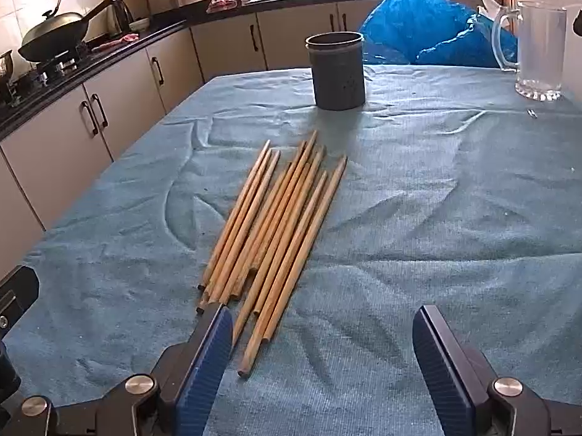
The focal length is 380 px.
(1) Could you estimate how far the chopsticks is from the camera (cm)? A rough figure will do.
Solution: ~33cm
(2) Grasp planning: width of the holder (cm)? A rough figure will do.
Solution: ~7cm
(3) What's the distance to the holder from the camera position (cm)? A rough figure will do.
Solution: ~49cm
